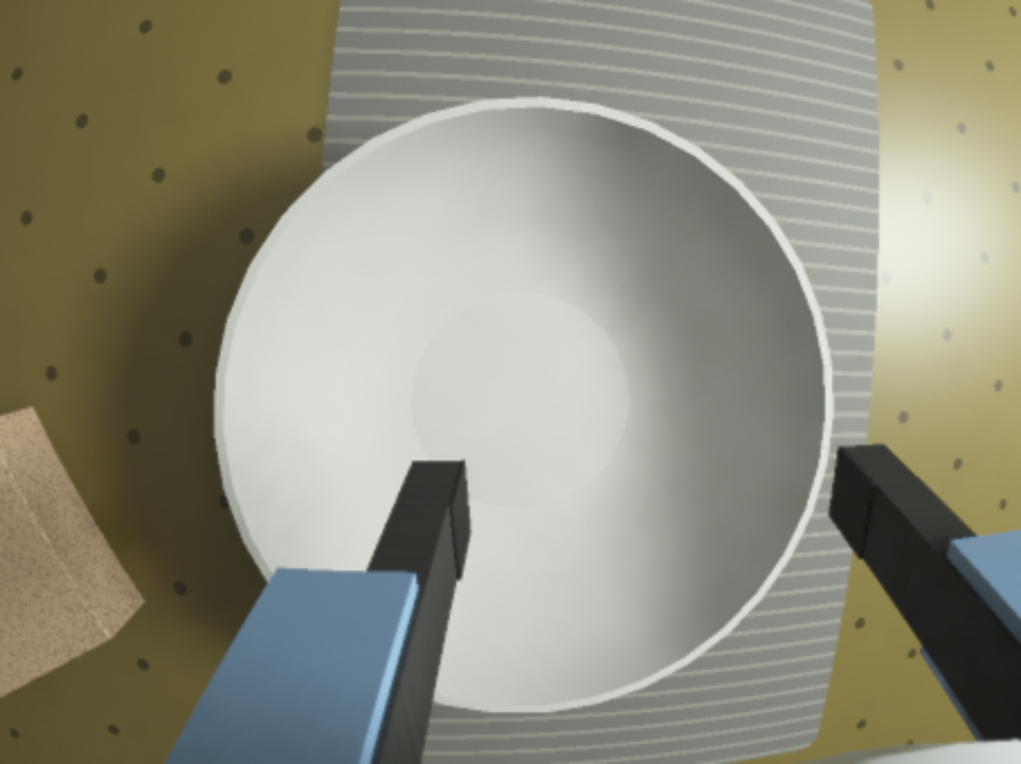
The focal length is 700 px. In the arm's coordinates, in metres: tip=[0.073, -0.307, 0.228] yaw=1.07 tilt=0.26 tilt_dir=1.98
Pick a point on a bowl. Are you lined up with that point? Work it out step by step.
Bowl: at (540, 369)
Spot straight below the gripper: (547, 395)
Error right in the picture ≈ -0.002 m
Error up in the picture ≈ 0.010 m
Picture right, in the arm's axes = (cos(yaw), sin(yaw)) = (cos(1.07), sin(1.07)) = (0.480, 0.877)
Picture up, in the arm's axes = (-sin(yaw), cos(yaw)) = (-0.877, 0.480)
Move = error right × picture right + error up × picture up = -0.002 × (0.480, 0.877) + 0.010 × (-0.877, 0.480) = (-0.010, 0.003) m
New position = tip + move = (0.073, -0.307) + (-0.010, 0.003) = (0.063, -0.304) m
Distance to move = √((-0.010)² + 0.003²) = 0.010 m
Lined up (within 0.02 m)? 0.010 < 0.02, so yes
